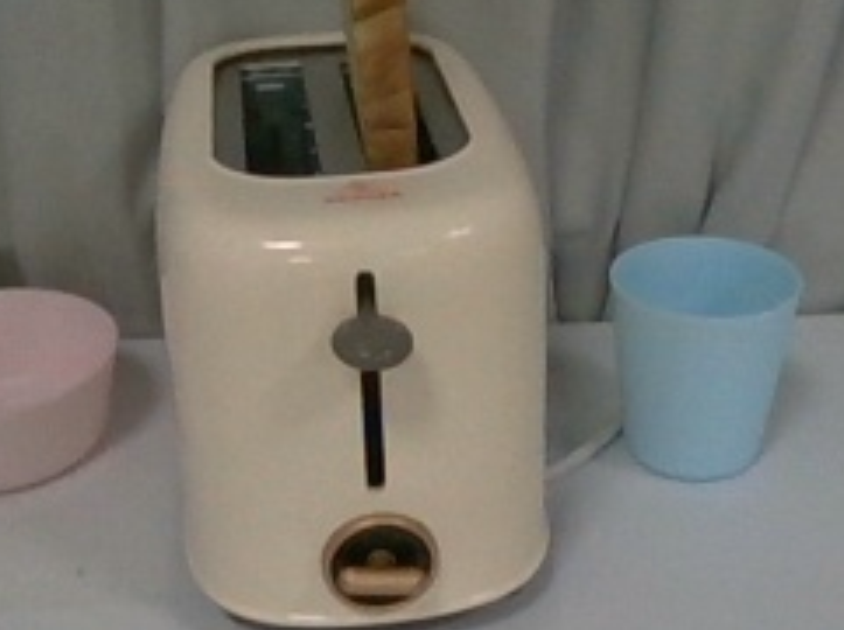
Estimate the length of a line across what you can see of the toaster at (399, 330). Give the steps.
True span ~ 12.6 cm
Opposite edges: (167, 334), (545, 329)
Apparent span = sqrt((545 - 167)**2 + (334 - 329)**2) = 378 px
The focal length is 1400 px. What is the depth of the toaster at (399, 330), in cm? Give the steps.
Depth = focal length * true span / apparent span = 1400 * 12.6 / 378 = 46.7 cm
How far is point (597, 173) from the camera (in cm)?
64.9
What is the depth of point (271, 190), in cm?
45.0
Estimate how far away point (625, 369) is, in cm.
58.6
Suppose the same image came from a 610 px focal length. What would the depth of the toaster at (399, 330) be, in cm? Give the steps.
Depth = focal length * true span / apparent span = 610 * 12.6 / 378 = 20.3 cm
